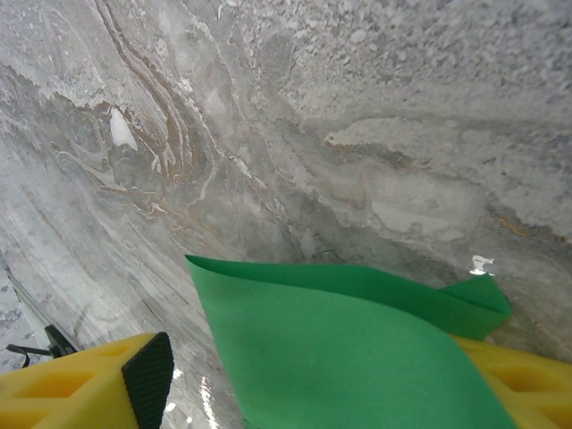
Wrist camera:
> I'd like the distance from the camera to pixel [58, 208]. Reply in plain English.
Pixel [58, 208] lies at roughly 26.4 cm from the camera.
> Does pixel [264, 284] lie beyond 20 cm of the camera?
nope
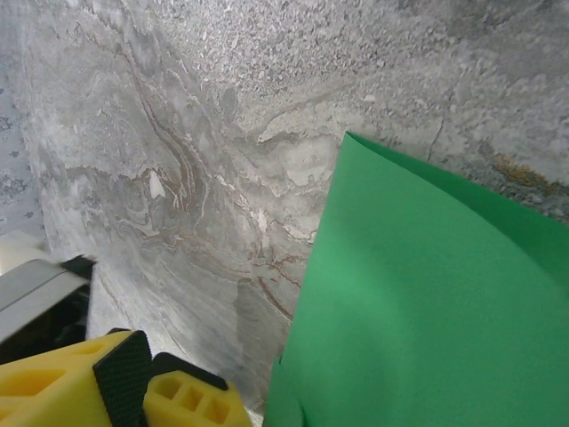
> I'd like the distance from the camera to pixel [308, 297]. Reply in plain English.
Pixel [308, 297] lies at roughly 12.4 cm from the camera.
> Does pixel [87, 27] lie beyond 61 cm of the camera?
nope
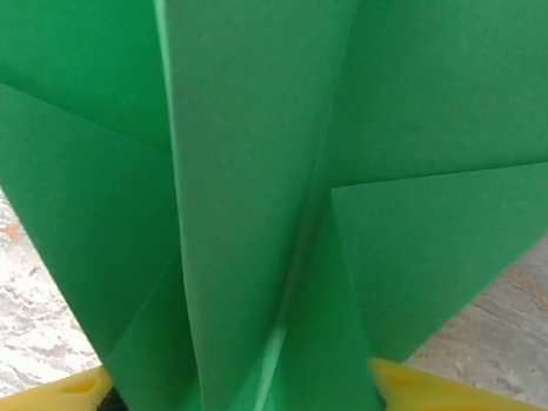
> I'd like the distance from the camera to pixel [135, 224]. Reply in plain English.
Pixel [135, 224] lies at roughly 8.4 cm from the camera.
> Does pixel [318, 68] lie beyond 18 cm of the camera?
nope
